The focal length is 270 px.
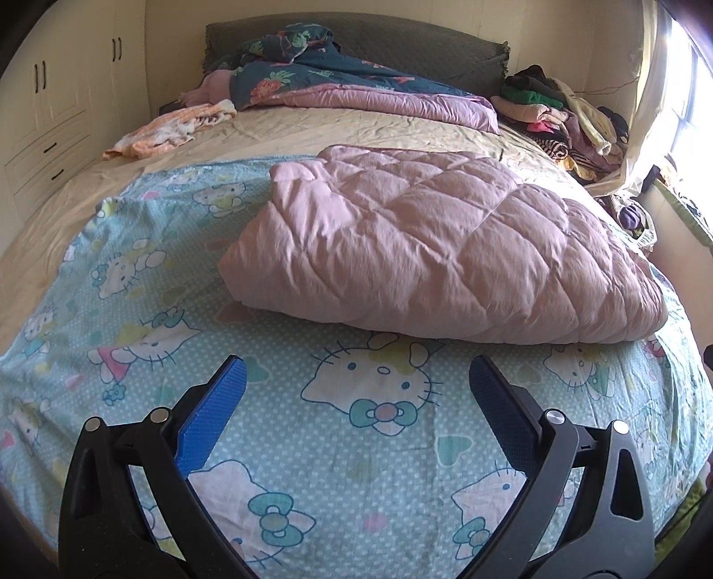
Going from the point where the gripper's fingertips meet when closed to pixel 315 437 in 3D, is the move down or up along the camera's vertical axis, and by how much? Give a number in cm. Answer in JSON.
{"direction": "down", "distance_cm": 7.4}

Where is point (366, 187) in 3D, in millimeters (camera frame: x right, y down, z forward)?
(10, -87, 240)

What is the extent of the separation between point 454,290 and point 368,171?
0.158 metres

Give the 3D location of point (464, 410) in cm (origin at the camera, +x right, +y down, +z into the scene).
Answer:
(8.8, 10.3, 19.3)

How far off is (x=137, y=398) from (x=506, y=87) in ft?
7.277

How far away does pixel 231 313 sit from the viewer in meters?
0.236

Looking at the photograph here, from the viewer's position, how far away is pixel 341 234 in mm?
185

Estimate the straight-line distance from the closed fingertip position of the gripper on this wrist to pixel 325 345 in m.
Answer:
0.102

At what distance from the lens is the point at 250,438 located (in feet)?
0.537

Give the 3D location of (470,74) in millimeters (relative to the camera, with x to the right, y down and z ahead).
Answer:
(790, -1438, 1356)

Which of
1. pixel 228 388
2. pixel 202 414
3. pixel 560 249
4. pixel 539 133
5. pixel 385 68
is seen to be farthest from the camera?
pixel 539 133

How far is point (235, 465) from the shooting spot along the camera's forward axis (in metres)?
0.145

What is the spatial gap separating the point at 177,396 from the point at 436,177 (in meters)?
0.306

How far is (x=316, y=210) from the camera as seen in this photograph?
7.60 inches

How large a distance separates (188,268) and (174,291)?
0.037 metres

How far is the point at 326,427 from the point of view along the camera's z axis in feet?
0.583

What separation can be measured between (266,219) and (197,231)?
0.208 m

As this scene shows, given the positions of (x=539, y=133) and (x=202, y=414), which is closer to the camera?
(x=202, y=414)

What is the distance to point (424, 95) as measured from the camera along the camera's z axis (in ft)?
3.173

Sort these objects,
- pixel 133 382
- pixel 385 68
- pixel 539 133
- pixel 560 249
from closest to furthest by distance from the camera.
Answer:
pixel 133 382 → pixel 560 249 → pixel 385 68 → pixel 539 133

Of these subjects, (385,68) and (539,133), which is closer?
(385,68)

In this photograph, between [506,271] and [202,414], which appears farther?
[506,271]

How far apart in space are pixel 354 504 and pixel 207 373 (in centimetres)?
14.8

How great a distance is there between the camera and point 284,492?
13.7cm

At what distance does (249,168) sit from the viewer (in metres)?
0.468

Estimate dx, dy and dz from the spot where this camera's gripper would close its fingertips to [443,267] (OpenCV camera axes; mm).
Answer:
(60, -46, 49)

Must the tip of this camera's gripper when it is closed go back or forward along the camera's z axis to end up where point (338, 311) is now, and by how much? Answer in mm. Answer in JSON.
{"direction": "forward", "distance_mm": 60}
